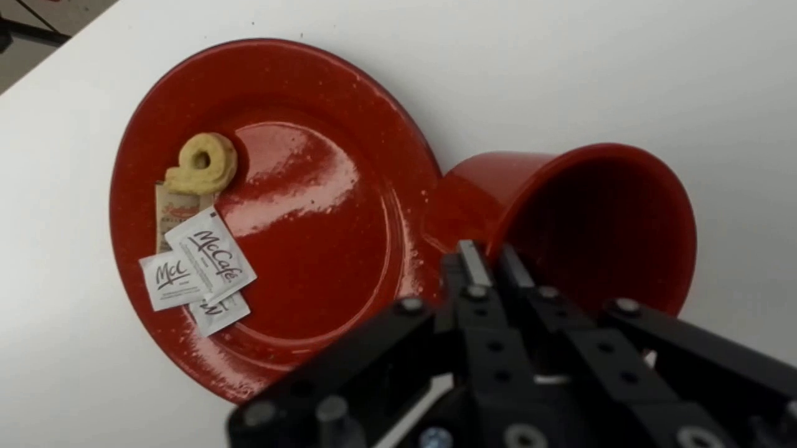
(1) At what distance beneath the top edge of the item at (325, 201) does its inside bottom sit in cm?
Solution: 2.2
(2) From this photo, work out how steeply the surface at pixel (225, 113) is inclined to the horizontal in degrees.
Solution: 33
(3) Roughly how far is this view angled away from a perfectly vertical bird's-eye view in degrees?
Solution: 19
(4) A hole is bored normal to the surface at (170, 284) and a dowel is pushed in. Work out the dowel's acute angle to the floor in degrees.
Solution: 81
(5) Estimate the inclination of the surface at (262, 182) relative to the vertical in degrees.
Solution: 89
